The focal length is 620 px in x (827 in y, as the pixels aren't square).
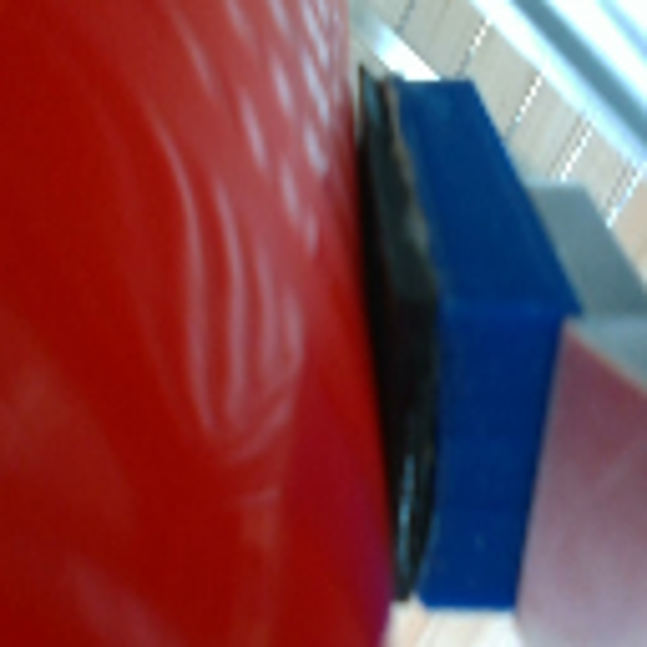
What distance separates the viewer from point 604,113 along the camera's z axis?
0.978ft

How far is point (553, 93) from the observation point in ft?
0.965

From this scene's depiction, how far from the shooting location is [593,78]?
29.1 centimetres

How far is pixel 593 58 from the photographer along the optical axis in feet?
0.942

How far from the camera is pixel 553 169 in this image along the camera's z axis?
0.308 meters

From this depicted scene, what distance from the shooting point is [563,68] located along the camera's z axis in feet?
0.948

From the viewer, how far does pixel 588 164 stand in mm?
308

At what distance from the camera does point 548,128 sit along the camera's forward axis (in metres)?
0.300
